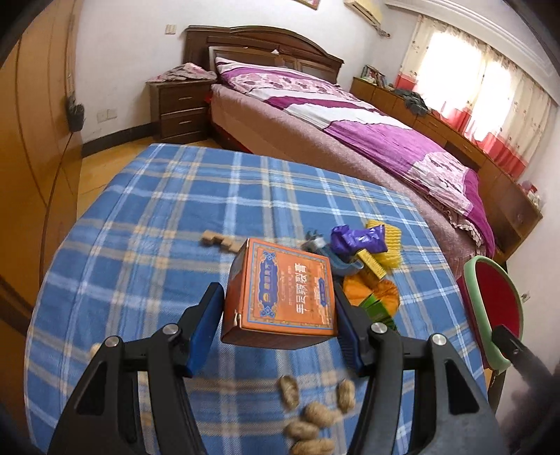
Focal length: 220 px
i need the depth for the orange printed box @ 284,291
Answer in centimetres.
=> approximately 9.4 centimetres
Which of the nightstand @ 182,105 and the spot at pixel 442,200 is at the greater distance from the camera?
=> the nightstand @ 182,105
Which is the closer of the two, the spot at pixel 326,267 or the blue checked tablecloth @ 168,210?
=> the spot at pixel 326,267
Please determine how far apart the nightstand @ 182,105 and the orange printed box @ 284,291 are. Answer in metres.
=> approximately 1.626 metres
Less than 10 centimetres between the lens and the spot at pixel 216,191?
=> no
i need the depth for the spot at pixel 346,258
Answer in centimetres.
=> approximately 24.0 centimetres
